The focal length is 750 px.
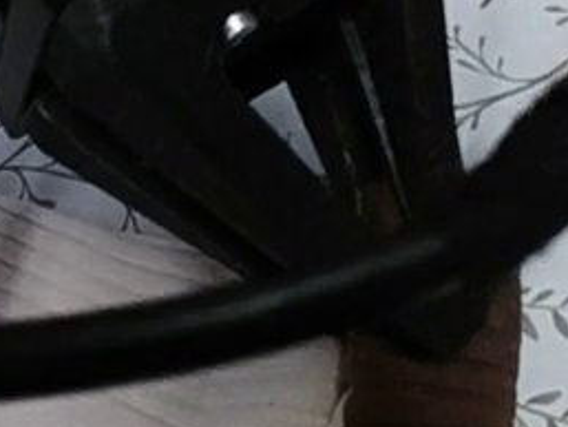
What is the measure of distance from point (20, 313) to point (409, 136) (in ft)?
0.36

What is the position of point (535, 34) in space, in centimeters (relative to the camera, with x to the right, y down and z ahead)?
(6.2, -4.4, 17.5)

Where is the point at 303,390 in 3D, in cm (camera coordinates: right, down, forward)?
(0.4, 3.4, 14.4)

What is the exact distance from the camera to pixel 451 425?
0.12 m

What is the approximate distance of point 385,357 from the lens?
124mm

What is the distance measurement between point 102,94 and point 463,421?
7.5 cm

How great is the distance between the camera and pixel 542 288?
14.7 centimetres

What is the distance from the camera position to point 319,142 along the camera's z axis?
144mm

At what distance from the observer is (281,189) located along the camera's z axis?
0.11 metres

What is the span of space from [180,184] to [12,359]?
0.171ft

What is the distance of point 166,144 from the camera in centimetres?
10.0

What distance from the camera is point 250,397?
0.485 ft

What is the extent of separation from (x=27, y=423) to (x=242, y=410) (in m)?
0.06

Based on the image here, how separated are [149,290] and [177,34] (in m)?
0.09

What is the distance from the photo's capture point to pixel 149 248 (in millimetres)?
175

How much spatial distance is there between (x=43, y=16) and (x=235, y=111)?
0.094 ft

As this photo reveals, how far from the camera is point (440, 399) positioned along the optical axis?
0.388 ft

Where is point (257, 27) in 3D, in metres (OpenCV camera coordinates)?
(-0.004, -0.025, 0.101)
